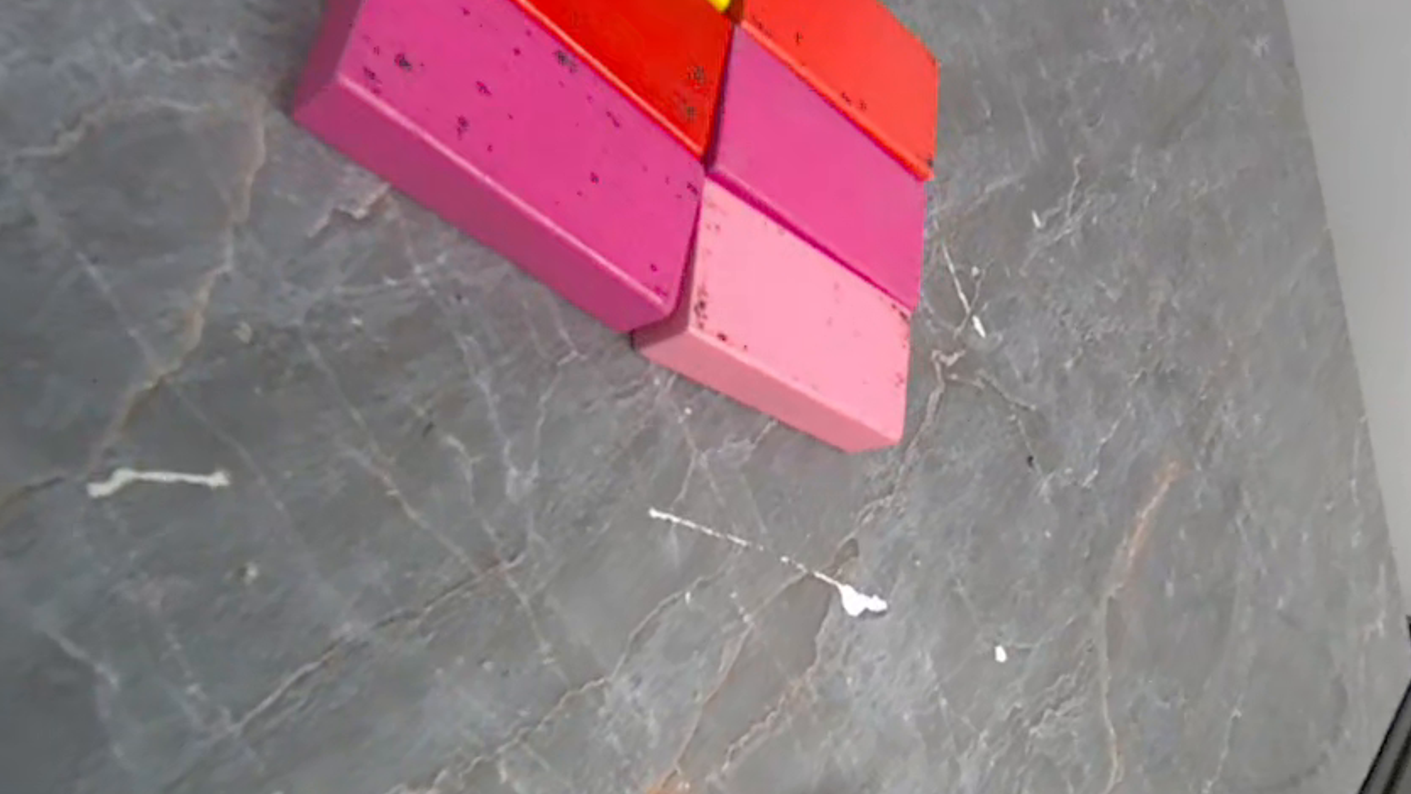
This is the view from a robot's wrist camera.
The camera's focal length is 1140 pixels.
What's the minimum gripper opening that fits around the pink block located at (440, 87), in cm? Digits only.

3.1

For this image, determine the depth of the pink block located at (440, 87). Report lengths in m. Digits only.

0.158

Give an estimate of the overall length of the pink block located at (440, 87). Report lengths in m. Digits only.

0.061

